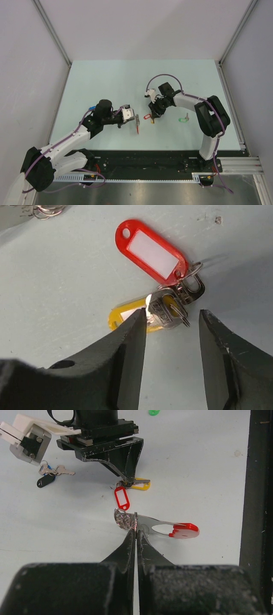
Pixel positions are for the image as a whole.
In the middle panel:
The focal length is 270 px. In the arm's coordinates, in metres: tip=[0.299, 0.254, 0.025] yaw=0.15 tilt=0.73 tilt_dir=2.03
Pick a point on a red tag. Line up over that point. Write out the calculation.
Red tag: pixel (152, 253)
Spot straight below the gripper: (175, 310)
Gap right in the picture ≈ -0.013 m
Gap up in the picture ≈ 0.033 m
Picture right, in the arm's axes = (cos(yaw), sin(yaw)) = (cos(0.15), sin(0.15)) = (0.989, 0.149)
Picture up, in the arm's axes = (-sin(yaw), cos(yaw)) = (-0.149, 0.989)
Move = gap right × picture right + gap up × picture up = -0.013 × (0.989, 0.149) + 0.033 × (-0.149, 0.989) = (-0.018, 0.031) m
New position = tip + move = (0.299, 0.254) + (-0.018, 0.031) = (0.281, 0.285) m
Distance to move = √((-0.018)² + 0.031²) = 0.036 m
Lined up before moving (within 0.02 m)? 0.036 ≥ 0.02, so no
